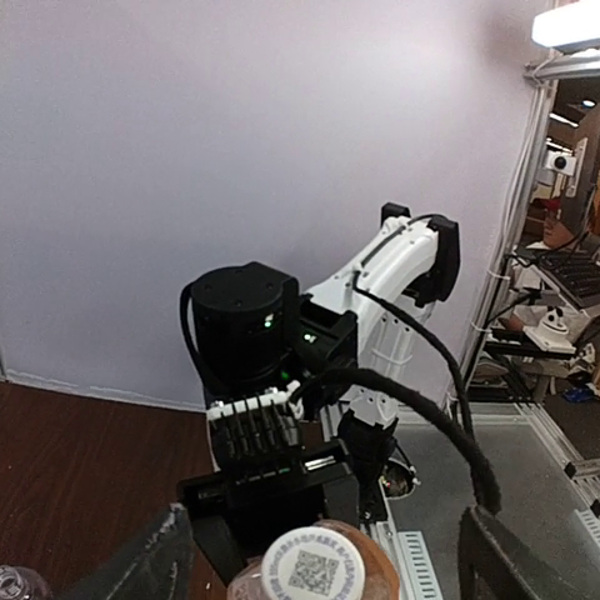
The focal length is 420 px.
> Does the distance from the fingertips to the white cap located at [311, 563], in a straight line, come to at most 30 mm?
Yep
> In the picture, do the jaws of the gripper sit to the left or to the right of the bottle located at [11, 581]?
right
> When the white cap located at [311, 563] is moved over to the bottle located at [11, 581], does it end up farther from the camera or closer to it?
farther
